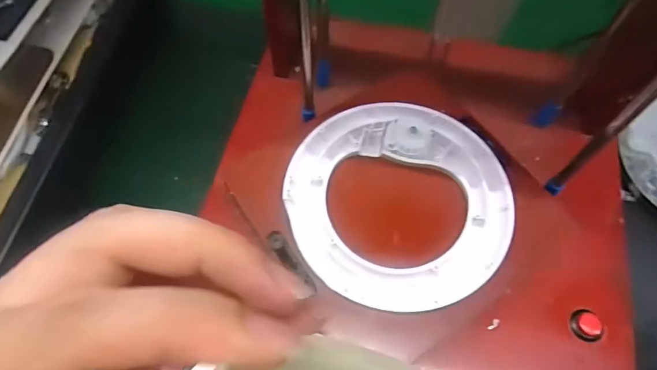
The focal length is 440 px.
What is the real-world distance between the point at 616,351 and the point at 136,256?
27.1 centimetres

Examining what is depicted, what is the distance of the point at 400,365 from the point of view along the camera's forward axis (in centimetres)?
14.9

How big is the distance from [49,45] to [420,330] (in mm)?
303

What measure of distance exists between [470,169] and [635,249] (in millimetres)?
192

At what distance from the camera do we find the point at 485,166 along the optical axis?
0.888 ft

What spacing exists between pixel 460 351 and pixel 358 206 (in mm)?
104

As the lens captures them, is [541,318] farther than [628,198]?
No

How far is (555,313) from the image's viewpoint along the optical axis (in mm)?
264

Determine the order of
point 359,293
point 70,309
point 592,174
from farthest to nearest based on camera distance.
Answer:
point 592,174, point 359,293, point 70,309

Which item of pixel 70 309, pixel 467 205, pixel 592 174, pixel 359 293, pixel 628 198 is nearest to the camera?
pixel 70 309

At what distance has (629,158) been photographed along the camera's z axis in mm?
361

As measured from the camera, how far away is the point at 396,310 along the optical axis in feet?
0.761

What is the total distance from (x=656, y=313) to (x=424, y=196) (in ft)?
0.680

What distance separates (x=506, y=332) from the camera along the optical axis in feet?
0.855

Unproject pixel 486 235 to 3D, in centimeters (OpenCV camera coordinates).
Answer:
(9.1, 2.9, 25.0)

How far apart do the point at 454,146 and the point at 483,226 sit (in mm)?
55

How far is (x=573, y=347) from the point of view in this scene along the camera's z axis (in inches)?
10.07

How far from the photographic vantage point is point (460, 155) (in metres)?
0.274

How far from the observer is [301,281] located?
0.398 feet

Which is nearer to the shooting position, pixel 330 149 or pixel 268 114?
pixel 330 149

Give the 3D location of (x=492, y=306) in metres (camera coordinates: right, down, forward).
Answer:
(0.100, 0.074, 0.266)

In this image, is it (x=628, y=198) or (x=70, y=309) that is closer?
(x=70, y=309)

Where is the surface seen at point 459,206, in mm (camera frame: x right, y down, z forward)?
(78, 13, 260)
